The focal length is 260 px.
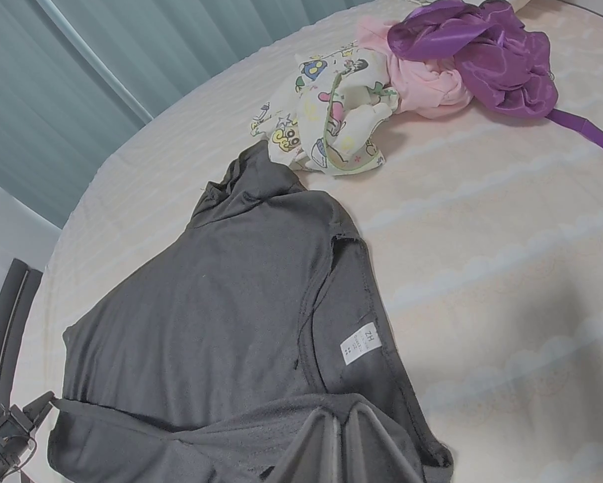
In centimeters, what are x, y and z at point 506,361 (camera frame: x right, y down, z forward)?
(13.3, 7.6, 12.4)

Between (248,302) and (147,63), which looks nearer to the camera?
(248,302)

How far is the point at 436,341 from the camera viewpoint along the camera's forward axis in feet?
0.509

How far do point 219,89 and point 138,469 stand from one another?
0.977 meters

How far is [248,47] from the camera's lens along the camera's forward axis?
121.8 cm

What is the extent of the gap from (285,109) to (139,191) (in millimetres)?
446

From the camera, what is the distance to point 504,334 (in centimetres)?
13.4

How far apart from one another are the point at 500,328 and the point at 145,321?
38.3 centimetres

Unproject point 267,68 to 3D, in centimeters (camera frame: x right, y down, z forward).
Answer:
(-11.0, -50.8, 69.8)

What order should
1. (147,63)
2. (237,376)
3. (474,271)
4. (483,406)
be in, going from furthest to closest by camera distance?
(147,63), (237,376), (474,271), (483,406)

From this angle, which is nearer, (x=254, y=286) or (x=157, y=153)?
(x=254, y=286)

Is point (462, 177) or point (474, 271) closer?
point (474, 271)

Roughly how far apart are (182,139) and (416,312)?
2.330ft

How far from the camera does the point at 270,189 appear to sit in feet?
0.958

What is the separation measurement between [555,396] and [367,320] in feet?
0.470

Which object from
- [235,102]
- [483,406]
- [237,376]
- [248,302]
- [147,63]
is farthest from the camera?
[147,63]

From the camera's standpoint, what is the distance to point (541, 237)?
15.3 centimetres

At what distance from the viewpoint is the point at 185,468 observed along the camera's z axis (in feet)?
0.548

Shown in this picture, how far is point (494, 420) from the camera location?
0.109 meters

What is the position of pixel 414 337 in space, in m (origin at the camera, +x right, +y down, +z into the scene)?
(0.080, 0.067, 0.164)

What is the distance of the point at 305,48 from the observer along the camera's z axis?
0.676 metres

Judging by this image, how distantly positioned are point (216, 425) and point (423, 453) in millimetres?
157

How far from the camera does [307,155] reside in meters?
0.267
